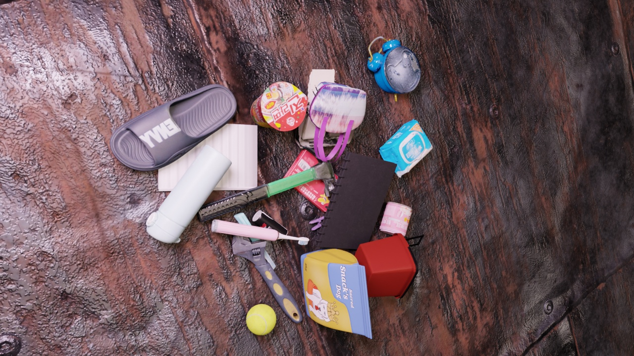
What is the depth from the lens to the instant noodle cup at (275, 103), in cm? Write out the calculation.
Opposite edges: (250, 107), (307, 107)
Real size across the line of sight ≈ 12.1 cm
Apparent size = 307 − 250 = 57 px
Focal length ≈ 450 px
Depth = focal length × real size / apparent size = 450 × 12.1 / 57 = 95.5 cm
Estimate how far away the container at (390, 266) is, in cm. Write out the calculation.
Opposite edges: (379, 239), (398, 298)
Real size across the line of sight ≈ 15.1 cm
Apparent size = √((398 − 379)² + (298 − 239)²) = 62 px
Depth = focal length × real size / apparent size = 450 × 15.1 / 62 = 109.6 cm
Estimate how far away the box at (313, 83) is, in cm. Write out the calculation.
Opposite edges: (325, 69), (325, 147)
Real size across the line of sight ≈ 18.2 cm
Apparent size = 147 − 69 = 78 px
Depth = focal length × real size / apparent size = 450 × 18.2 / 78 = 105.0 cm
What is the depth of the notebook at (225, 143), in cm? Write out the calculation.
Opposite edges: (158, 170), (257, 168)
Real size across the line of sight ≈ 21.0 cm
Apparent size = √((257 − 158)² + (170 − 168)²) = 99 px
Depth = focal length × real size / apparent size = 450 × 21.0 / 99 = 95.5 cm
